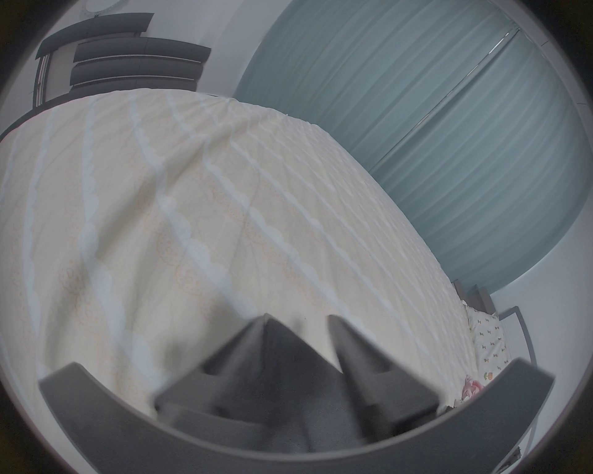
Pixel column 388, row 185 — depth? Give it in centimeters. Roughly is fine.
110 centimeters.

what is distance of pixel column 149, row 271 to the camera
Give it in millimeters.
85 millimeters.

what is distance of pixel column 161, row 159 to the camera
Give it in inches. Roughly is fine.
5 inches.

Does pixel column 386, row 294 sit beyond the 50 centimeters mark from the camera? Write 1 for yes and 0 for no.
0

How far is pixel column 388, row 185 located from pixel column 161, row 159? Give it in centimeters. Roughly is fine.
134 centimeters.

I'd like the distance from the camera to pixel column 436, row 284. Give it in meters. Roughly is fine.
0.51 meters.

